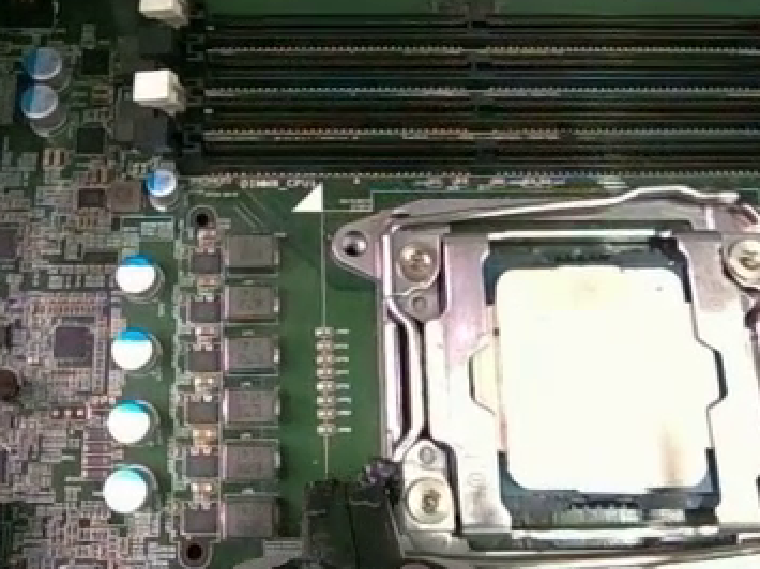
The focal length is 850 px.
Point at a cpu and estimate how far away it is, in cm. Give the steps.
Pixel: (600, 375)
Endpoints: (594, 265), (599, 492)
Size in pixels = √((599 − 594)² + (492 − 265)²) = 227 px
Real size ≈ 4.4 cm
Depth = focal length × real size ÷ size in pixels = 850 × 4.4 ÷ 227 = 16.5 cm
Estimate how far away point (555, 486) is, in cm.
16.2
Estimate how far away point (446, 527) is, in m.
0.162
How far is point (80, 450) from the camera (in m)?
0.170
